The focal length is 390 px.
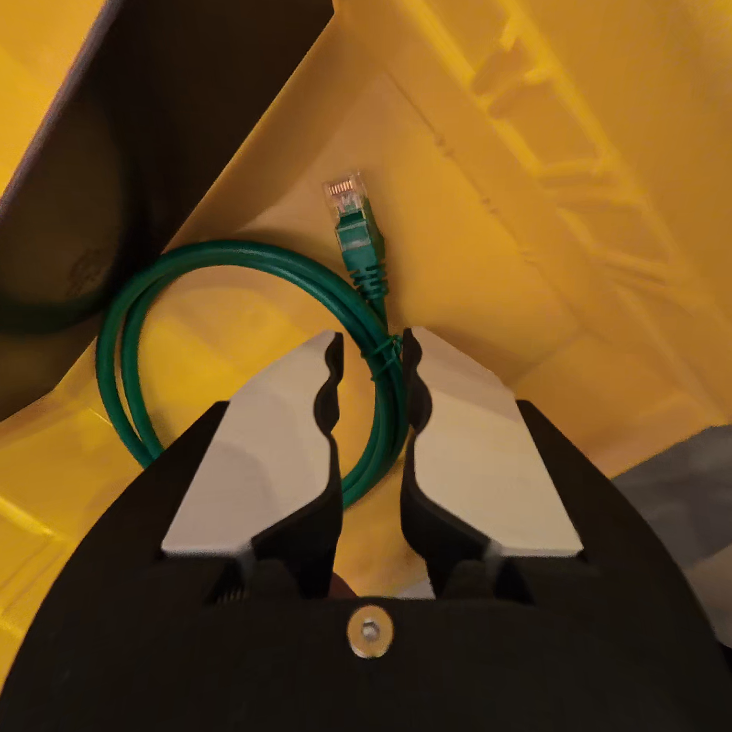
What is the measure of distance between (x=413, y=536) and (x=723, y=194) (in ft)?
0.228

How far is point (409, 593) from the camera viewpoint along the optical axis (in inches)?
8.41

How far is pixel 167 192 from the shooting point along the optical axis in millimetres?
115

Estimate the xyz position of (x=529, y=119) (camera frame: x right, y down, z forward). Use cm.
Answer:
(2.9, -4.4, 6.7)

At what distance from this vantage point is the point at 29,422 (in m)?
0.161

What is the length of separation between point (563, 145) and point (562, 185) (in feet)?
0.040

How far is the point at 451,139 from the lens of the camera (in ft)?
0.370

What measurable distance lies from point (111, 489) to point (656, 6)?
0.694 feet

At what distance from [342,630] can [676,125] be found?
7.3 centimetres

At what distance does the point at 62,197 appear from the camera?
0.082 meters

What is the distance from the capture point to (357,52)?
0.115 m

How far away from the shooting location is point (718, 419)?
96 millimetres

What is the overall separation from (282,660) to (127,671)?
18mm

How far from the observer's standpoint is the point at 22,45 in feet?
0.401

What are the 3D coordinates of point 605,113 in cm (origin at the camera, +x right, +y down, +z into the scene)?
(3.2, -3.4, 5.1)

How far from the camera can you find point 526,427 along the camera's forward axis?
0.278 ft

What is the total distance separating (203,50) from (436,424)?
93mm

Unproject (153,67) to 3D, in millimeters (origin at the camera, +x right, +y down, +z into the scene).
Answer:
(-40, -56, 74)
